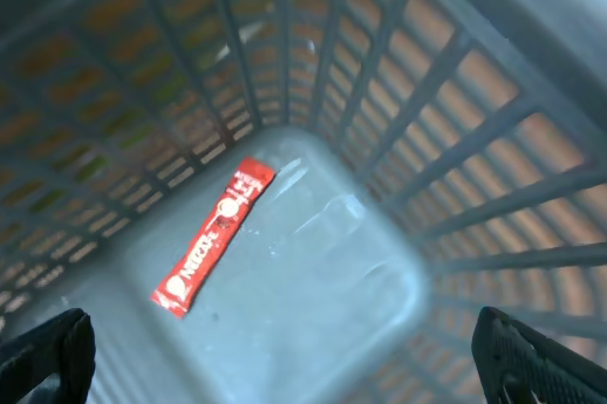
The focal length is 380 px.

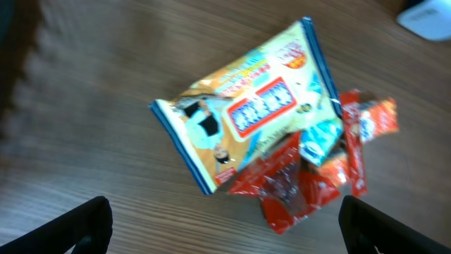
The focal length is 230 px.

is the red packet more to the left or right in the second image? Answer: right
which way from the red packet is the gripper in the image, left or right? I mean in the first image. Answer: right
